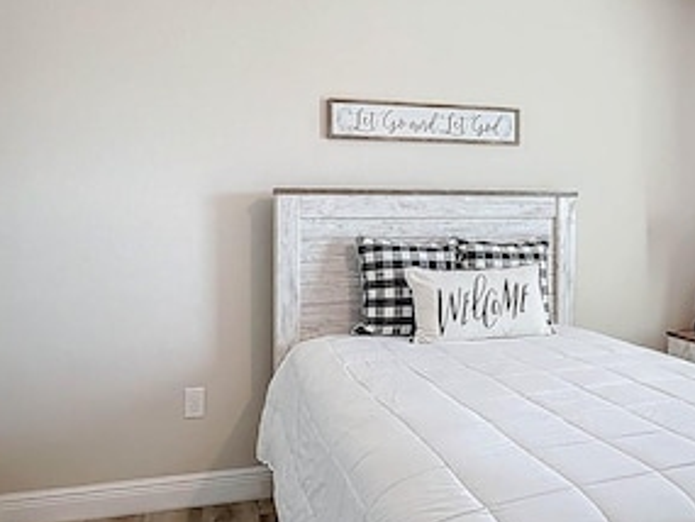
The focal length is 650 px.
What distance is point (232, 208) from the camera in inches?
123

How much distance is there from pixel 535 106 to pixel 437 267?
3.65 ft

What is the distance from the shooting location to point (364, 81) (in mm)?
3146

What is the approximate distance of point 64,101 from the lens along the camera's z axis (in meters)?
2.96

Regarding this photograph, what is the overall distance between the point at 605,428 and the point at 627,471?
0.28m

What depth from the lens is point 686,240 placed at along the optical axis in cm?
355

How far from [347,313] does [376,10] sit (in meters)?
1.48

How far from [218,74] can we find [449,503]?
7.74 feet

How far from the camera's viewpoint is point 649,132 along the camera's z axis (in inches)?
136

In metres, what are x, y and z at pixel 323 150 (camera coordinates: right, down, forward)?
(-0.09, -0.55, 3.15)

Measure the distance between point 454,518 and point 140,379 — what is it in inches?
85.8

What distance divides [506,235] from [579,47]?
1.15 metres

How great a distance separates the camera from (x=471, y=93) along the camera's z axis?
3.25m

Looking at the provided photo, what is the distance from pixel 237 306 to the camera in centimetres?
314

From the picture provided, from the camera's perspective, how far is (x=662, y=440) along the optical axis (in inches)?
57.7

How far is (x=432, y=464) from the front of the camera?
4.65 ft

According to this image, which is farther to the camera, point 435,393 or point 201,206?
point 201,206

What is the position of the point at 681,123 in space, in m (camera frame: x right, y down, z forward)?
(1.97, -0.81, 3.50)

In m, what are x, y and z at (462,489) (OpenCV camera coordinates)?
(0.24, 0.44, 1.30)

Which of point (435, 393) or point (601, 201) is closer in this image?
point (435, 393)
